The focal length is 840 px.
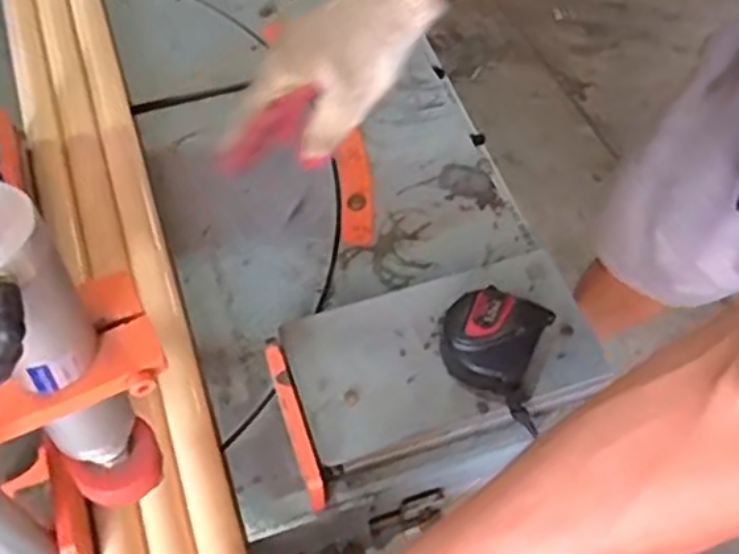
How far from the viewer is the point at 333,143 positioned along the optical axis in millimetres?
557

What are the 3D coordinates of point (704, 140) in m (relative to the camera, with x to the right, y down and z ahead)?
(0.276, -0.113, 0.690)

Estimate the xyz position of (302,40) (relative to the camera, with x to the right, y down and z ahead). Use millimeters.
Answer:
(-43, -154, 545)

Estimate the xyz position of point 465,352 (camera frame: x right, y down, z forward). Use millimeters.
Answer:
(61, 48, 532)

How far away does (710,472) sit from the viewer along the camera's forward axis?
1.189ft

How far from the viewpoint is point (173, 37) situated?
0.748 meters

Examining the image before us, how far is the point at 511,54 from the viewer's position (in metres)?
1.685

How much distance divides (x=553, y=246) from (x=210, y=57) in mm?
894

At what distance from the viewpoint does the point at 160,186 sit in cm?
65.9

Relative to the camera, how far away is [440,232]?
65.1 cm

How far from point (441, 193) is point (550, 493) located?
328 mm

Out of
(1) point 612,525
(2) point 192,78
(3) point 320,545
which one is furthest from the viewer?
(2) point 192,78

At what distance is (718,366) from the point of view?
14.41 inches

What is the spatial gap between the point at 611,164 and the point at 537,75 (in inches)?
9.75

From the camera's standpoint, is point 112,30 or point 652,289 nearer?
point 112,30

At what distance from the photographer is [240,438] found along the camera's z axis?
559 mm

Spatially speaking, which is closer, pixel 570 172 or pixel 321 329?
pixel 321 329

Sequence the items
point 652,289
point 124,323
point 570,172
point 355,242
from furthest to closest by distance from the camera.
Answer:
point 570,172
point 652,289
point 355,242
point 124,323

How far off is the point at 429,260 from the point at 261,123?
16.5 centimetres

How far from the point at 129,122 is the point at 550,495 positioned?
464 millimetres

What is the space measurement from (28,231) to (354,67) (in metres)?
0.301

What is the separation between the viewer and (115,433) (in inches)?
14.76
